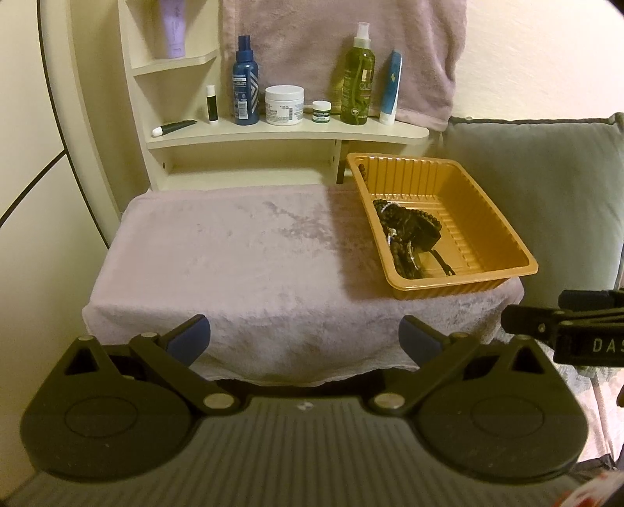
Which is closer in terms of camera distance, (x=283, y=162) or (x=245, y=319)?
(x=245, y=319)

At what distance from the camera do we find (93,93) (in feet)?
1.257

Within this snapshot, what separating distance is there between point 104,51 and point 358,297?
1.936 ft

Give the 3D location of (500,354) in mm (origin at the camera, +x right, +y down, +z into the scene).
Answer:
(59, 32, 69)

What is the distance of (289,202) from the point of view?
0.450 meters

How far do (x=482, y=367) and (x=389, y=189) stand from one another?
43.1 centimetres

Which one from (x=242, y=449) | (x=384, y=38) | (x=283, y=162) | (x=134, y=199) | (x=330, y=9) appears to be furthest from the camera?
(x=283, y=162)

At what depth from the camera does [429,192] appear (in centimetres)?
47.9

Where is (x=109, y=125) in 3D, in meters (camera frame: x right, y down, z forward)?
(-0.387, -0.241, 0.441)

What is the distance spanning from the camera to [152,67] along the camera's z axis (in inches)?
12.50

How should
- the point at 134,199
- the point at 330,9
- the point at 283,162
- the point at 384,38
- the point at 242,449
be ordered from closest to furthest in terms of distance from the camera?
the point at 242,449, the point at 330,9, the point at 384,38, the point at 134,199, the point at 283,162

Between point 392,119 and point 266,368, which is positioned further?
point 392,119

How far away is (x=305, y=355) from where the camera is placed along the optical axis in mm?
367

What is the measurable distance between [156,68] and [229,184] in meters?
0.240

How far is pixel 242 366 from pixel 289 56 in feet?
1.587

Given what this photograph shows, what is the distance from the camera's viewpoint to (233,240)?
1.272 feet

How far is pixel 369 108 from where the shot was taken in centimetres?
44.5

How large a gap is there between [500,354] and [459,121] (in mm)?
556

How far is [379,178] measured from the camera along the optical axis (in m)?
0.462

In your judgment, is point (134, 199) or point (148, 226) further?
point (134, 199)

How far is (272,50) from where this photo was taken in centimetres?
38.9

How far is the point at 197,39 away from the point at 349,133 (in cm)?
30.4

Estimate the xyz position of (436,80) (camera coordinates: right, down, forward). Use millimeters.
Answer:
(241, -308, 431)
